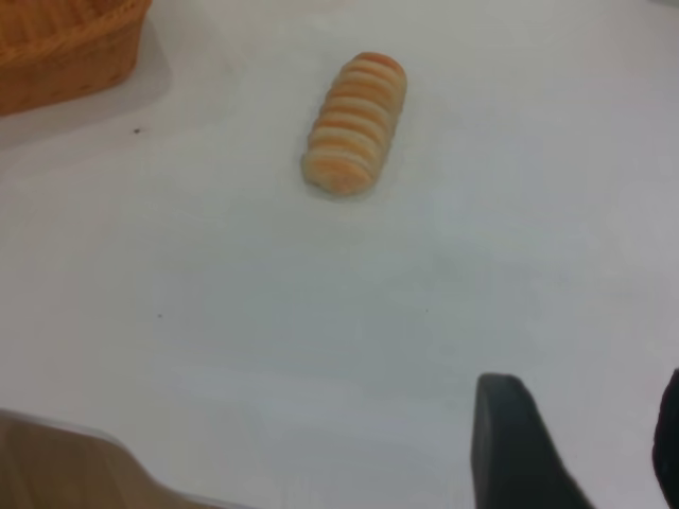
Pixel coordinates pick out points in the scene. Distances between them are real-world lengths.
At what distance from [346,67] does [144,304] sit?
10.45 inches

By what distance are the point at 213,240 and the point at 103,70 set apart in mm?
172

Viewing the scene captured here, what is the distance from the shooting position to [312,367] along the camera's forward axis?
448 mm

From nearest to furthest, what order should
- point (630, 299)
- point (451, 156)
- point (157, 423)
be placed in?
point (157, 423) → point (630, 299) → point (451, 156)

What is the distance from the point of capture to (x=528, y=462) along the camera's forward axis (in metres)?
0.093

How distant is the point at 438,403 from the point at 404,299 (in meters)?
0.081

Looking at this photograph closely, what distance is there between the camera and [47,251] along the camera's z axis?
474 millimetres

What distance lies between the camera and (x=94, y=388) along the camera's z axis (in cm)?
42.6

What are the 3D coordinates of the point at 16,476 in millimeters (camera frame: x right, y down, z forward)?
(-199, 136, 408)

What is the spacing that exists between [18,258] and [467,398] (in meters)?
0.334

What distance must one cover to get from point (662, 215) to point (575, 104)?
13.4cm

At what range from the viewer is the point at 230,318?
0.461 m

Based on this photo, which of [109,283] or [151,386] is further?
[109,283]

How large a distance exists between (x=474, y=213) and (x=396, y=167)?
0.077 m

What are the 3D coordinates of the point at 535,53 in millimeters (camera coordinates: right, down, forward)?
(198, -203, 640)

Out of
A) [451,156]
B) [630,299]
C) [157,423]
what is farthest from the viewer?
[451,156]

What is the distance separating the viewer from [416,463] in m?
0.421

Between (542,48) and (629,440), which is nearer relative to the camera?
(629,440)

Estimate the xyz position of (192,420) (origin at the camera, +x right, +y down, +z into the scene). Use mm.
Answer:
(-92, 104, 421)

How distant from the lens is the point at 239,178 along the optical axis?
1.725ft

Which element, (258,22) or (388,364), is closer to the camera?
(388,364)

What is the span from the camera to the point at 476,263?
506 millimetres

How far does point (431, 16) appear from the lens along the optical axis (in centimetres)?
65.3
